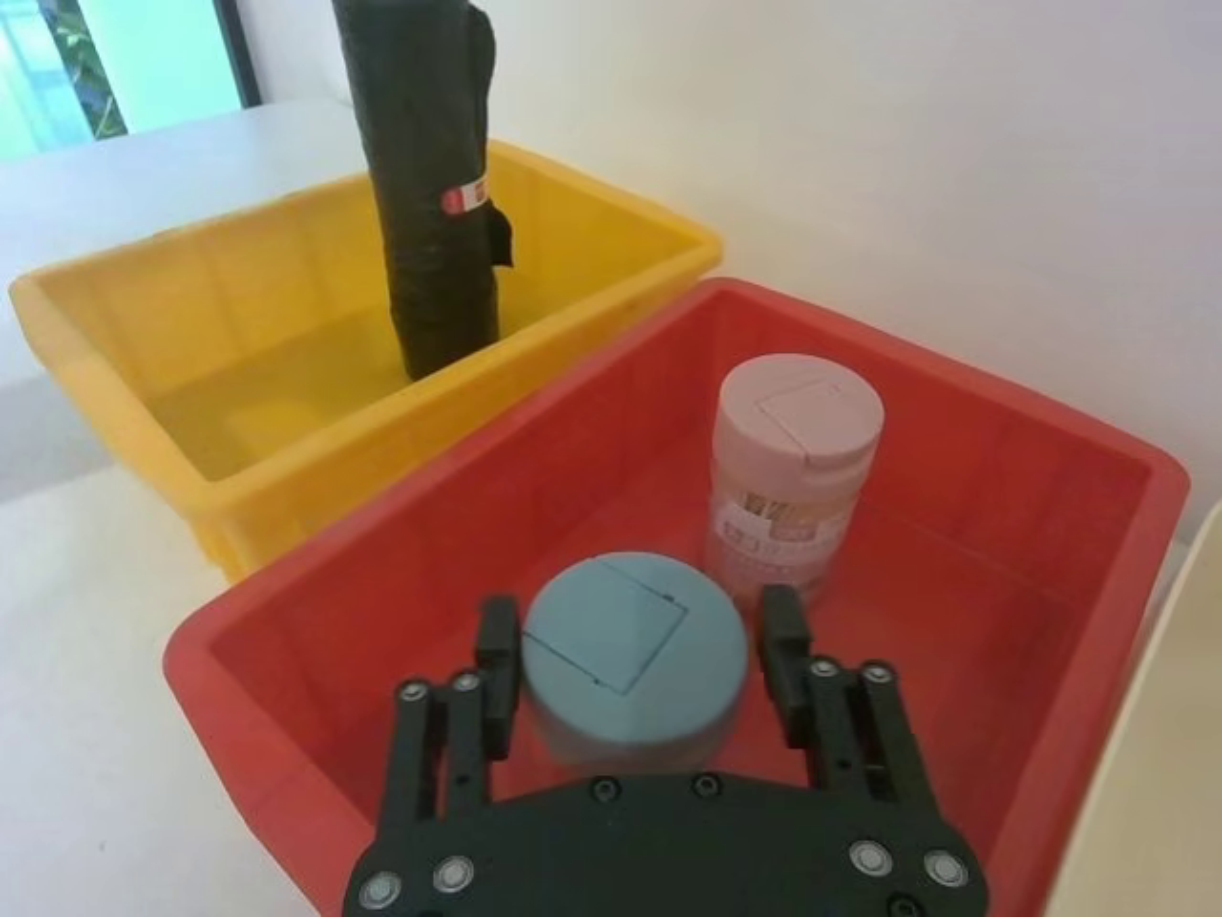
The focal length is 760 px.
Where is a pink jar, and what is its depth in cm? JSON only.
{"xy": [793, 469], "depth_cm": 21.6}
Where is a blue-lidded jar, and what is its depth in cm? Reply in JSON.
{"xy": [634, 660], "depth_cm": 16.0}
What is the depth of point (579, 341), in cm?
29.3
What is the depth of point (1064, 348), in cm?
31.4
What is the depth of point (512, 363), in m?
0.273
